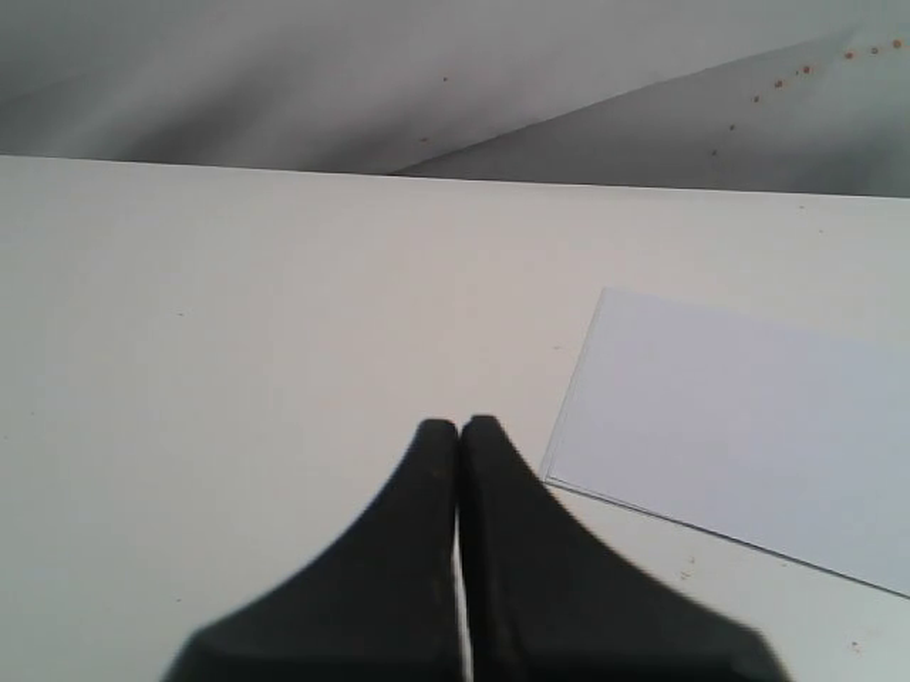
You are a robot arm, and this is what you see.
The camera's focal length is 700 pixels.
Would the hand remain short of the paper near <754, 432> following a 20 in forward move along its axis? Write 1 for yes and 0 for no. 0
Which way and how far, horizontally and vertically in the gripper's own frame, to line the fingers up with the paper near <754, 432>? right 17.7 cm and down 14.4 cm
